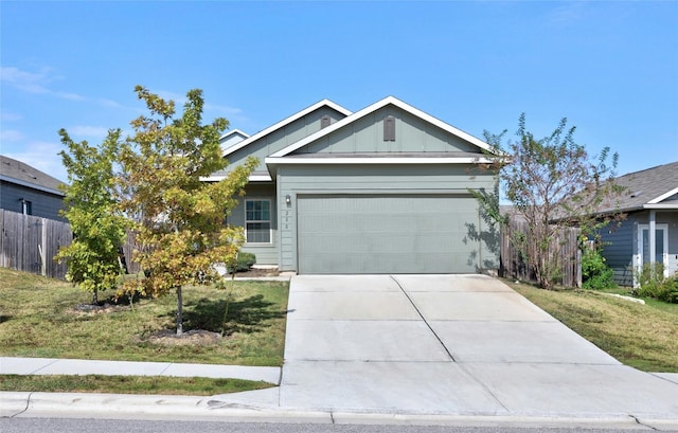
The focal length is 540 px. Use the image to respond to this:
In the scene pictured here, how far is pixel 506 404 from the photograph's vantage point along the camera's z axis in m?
6.41

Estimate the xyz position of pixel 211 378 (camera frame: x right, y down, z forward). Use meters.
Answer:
(-1.67, 2.12, 7.04)

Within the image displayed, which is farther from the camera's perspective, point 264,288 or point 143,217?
point 264,288

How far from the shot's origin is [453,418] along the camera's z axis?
604 cm

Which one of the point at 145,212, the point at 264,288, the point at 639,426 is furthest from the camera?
the point at 264,288

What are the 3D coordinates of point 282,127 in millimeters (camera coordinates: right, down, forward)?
(-2222, -3488, 21109)

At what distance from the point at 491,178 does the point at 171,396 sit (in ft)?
38.6

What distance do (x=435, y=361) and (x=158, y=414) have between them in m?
4.35

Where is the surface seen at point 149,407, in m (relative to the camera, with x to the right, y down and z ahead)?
(-2.10, 2.12, 5.99)

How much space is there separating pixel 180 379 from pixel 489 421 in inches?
151

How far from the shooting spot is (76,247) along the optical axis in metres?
10.7

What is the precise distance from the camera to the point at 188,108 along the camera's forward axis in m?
9.11

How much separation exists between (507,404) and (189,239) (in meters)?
5.49

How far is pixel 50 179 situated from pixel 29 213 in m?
3.86

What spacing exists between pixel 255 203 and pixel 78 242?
8283mm

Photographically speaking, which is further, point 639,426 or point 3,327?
point 3,327

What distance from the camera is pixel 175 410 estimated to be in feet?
19.5

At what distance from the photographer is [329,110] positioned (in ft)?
72.0

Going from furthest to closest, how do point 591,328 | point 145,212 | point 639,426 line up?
point 591,328, point 145,212, point 639,426

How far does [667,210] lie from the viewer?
17.5 m

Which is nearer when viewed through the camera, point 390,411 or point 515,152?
point 390,411

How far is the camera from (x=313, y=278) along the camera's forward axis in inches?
584

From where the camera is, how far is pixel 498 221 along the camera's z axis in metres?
15.5
